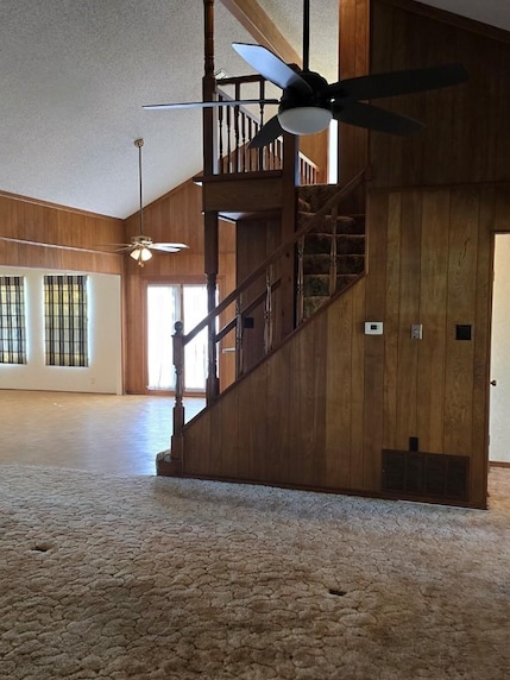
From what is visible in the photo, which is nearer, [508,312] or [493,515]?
[493,515]

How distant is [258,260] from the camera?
6022mm

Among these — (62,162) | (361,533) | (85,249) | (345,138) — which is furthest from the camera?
(85,249)

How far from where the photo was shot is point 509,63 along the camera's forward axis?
4.21 metres

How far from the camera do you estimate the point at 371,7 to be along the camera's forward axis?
14.8ft

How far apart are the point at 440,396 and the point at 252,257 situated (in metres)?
2.47

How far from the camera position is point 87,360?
35.7ft

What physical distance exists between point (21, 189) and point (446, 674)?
24.2 ft

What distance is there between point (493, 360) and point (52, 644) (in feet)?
14.8

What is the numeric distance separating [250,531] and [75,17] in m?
4.57

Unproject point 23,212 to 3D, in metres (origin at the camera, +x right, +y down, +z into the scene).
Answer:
(-3.25, -1.79, 8.06)

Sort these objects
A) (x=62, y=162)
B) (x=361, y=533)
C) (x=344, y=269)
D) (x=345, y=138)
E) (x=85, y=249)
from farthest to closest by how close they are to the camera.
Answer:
(x=85, y=249)
(x=62, y=162)
(x=345, y=138)
(x=344, y=269)
(x=361, y=533)

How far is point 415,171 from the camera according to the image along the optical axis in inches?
176

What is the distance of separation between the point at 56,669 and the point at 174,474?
279cm

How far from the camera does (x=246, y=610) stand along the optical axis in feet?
9.69

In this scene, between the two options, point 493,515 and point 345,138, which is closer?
point 493,515

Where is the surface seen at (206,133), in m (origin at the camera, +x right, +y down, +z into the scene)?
(-0.43, -1.83, 5.14)

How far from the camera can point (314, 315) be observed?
4.74 m

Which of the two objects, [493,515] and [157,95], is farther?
[157,95]

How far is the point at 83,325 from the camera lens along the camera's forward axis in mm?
10920

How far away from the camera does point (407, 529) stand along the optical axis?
4044 mm

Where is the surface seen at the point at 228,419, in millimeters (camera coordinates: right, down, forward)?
(-230, 686, 5043)

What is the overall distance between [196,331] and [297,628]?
2970 millimetres
